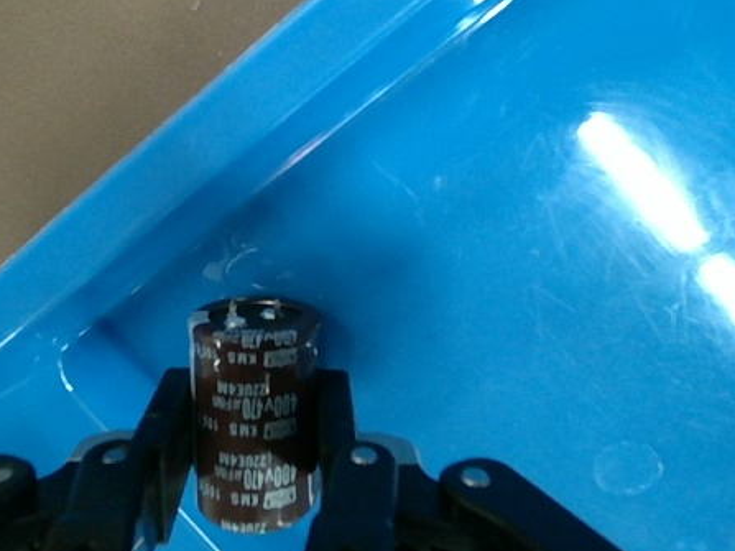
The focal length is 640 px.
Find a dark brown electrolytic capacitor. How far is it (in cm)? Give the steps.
Pixel: (254, 352)
Endpoints: (254, 298), (254, 532)
Apparent span = 532 - 298 = 234 px
True span ≈ 5.0 cm
Distance from the camera = focal length × true span / apparent span = 640 × 5.0 / 234 = 13.7 cm
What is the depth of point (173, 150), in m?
0.121
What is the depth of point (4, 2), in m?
0.154
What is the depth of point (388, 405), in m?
0.163
